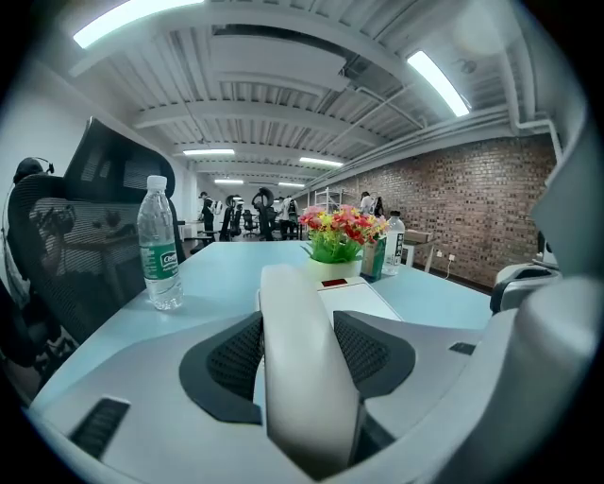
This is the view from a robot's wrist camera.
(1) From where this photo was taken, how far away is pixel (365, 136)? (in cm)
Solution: 257.2 centimetres
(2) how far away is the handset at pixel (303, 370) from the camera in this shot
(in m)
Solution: 0.077 metres
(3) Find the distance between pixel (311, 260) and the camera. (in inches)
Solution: 11.6 inches
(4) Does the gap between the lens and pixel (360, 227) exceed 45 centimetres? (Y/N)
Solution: N
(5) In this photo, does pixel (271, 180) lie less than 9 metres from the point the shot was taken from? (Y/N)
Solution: Y
